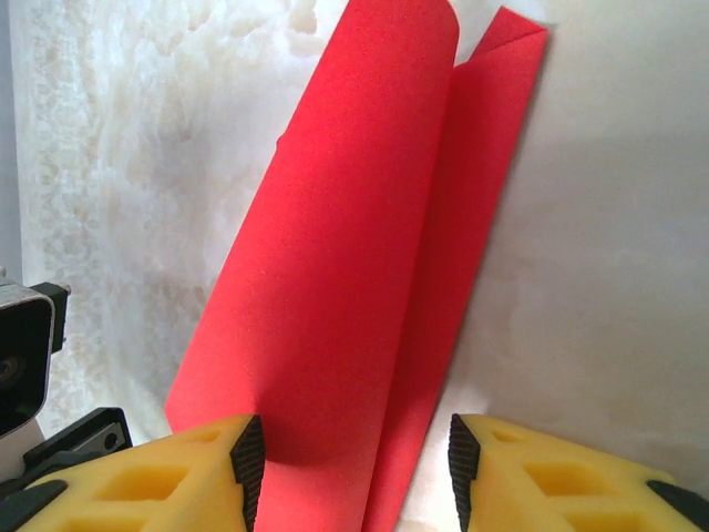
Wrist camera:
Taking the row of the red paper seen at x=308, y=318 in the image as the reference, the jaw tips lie below it.
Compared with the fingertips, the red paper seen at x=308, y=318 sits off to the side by 1cm to the left.
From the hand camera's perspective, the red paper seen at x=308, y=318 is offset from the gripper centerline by 2cm up.
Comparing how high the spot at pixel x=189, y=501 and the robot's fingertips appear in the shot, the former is lower.
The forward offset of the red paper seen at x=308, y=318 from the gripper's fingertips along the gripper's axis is 1cm.
